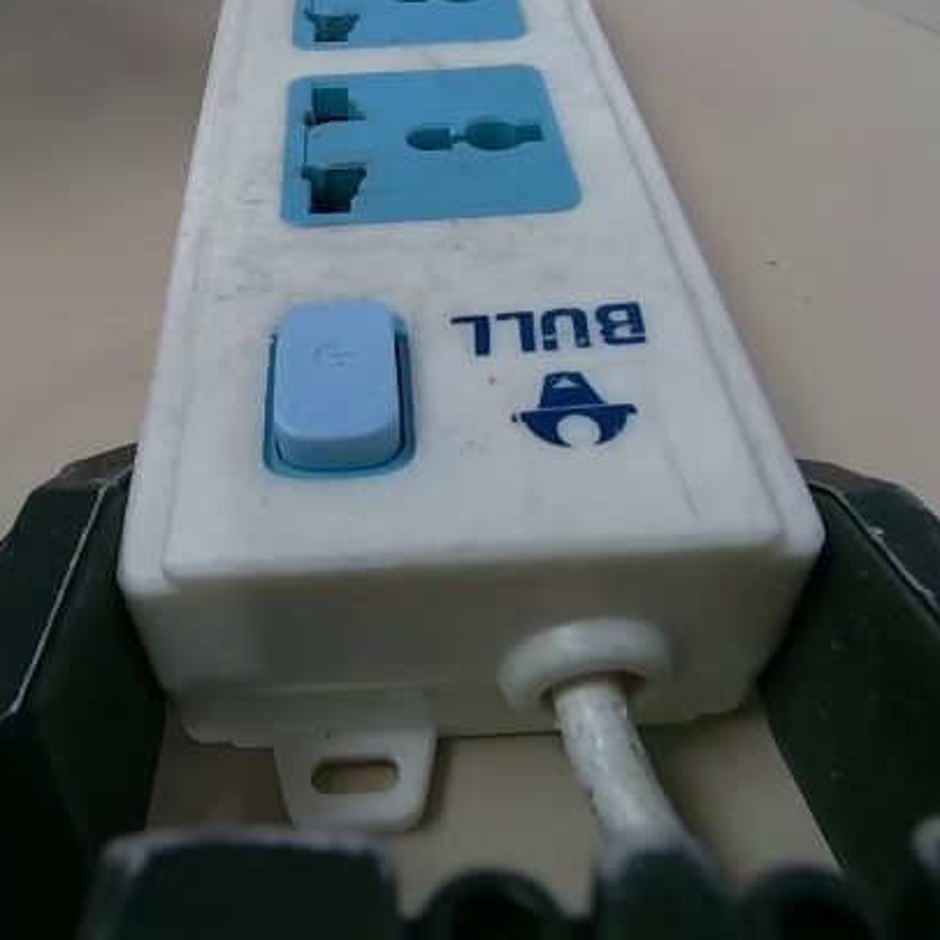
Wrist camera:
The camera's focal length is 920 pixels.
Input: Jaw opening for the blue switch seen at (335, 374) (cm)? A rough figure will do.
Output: 1 centimeter
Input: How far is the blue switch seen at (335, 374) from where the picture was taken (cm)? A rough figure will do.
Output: 8 centimeters
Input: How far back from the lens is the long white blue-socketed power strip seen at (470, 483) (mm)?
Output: 72 millimeters
